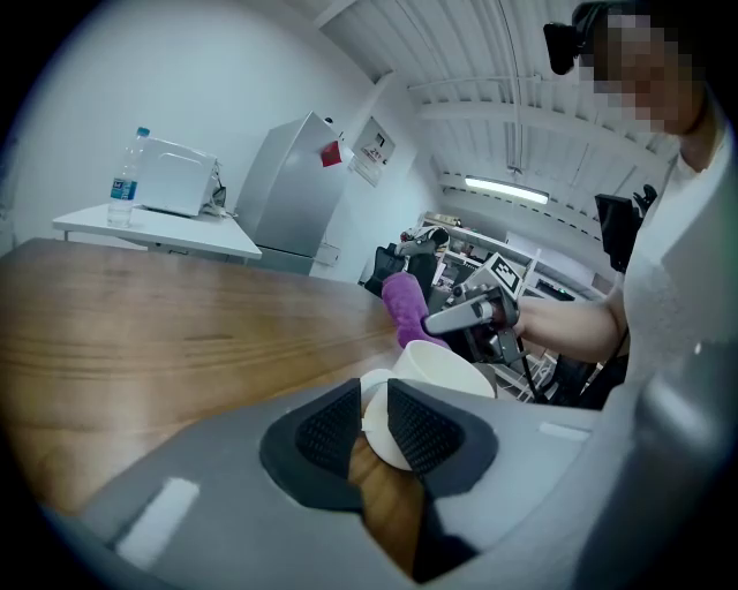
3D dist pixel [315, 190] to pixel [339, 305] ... 99cm
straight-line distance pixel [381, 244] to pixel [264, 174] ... 180cm
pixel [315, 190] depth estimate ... 104cm
